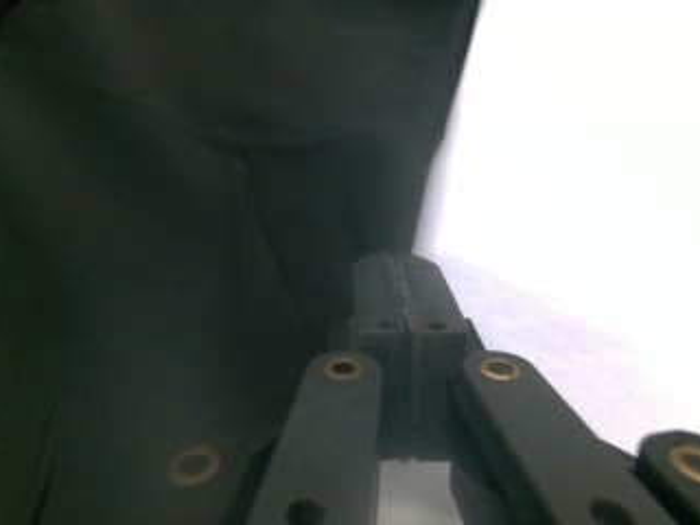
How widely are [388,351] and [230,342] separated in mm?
65

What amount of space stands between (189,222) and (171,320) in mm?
32

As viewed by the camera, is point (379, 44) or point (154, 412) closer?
point (154, 412)

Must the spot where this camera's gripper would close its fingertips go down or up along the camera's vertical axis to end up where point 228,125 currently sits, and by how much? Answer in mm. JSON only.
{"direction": "up", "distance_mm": 52}

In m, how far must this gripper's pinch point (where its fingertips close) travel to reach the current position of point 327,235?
0.033

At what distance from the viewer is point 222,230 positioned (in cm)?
14.5

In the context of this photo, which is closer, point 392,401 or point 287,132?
point 392,401

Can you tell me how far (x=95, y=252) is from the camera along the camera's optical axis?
14.6cm

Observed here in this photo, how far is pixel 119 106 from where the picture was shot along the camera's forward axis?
0.166 m

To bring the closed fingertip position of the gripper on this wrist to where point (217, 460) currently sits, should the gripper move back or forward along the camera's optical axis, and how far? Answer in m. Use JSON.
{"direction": "back", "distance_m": 0.059}

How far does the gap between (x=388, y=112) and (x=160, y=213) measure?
78 millimetres

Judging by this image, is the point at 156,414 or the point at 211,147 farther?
the point at 211,147

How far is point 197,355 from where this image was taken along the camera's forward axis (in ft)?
0.419

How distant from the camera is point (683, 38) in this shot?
0.152 metres

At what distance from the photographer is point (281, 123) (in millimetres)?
154

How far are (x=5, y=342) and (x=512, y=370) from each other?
0.141m

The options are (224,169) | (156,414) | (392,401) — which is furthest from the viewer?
(224,169)

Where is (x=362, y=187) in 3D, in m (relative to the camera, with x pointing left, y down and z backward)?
(-0.004, -0.022, -0.139)

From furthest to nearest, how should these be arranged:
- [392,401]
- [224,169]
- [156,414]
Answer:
[224,169]
[156,414]
[392,401]

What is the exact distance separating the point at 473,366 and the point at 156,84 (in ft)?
0.499

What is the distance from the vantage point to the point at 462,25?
0.163m

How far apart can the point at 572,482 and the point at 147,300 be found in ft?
0.396

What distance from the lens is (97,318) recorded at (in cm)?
13.5

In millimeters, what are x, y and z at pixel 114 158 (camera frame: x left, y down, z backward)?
(81, -36, -163)

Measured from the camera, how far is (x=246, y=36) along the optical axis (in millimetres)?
166

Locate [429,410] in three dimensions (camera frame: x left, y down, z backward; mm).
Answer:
(-13, 25, -79)

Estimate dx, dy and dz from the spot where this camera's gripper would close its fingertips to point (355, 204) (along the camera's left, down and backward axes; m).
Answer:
(0.007, -0.023, -0.026)
